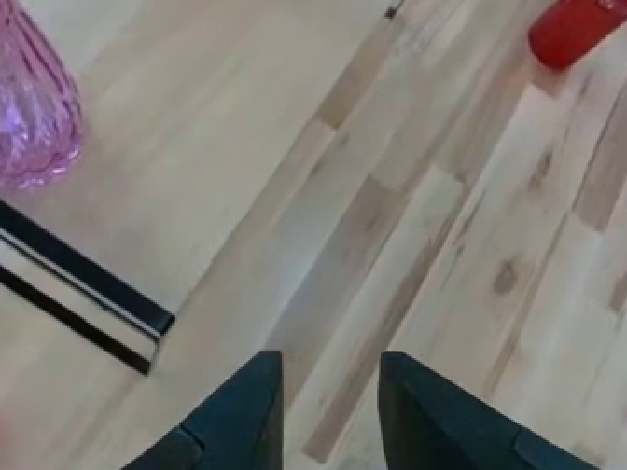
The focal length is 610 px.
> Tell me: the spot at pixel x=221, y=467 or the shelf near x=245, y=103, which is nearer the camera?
The spot at pixel x=221, y=467
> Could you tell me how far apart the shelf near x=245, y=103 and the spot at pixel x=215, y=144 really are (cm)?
3.3 centimetres
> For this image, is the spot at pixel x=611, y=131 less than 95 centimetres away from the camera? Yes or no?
Yes
